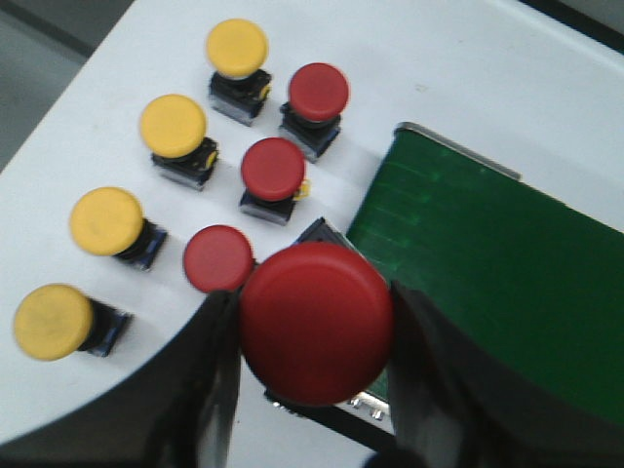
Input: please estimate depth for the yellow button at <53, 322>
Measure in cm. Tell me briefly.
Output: 25 centimetres.
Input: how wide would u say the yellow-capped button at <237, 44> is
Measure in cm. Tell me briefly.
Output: 4 centimetres
